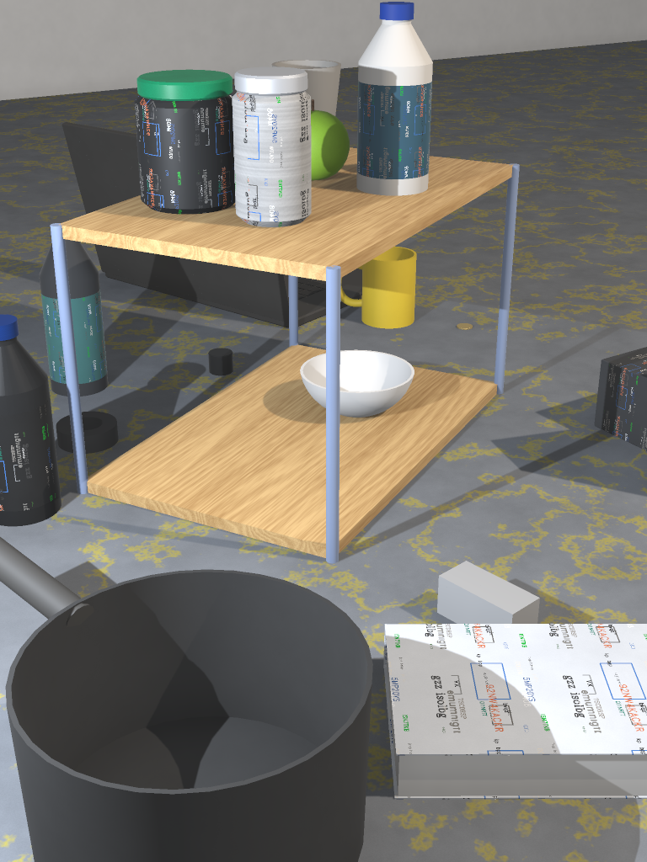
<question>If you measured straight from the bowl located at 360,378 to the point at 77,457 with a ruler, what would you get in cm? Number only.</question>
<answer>34.1</answer>
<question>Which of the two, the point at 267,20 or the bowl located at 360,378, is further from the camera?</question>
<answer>point at 267,20</answer>
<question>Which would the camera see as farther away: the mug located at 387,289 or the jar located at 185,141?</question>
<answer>mug</answer>
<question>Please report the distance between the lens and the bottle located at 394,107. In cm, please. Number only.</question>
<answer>101.7</answer>
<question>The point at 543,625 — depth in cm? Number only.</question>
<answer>81.0</answer>
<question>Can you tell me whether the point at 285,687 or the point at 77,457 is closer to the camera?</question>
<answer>point at 285,687</answer>
